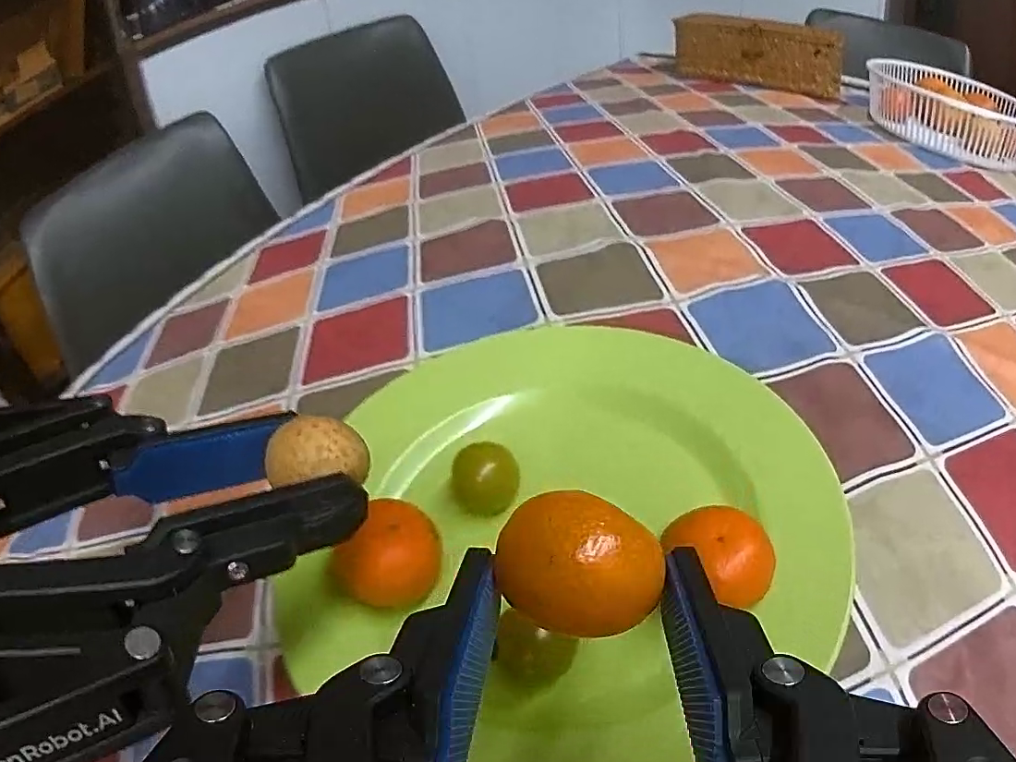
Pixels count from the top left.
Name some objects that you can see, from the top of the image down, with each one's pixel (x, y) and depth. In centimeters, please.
- gray chair: [866, 38], 84.3 cm
- brown wicker box: [767, 54], 67.2 cm
- gray chair: [347, 102], 86.7 cm
- gray chair: [109, 248], 56.9 cm
- dark round fruit: [485, 476], 21.2 cm
- dark round fruit: [530, 653], 16.2 cm

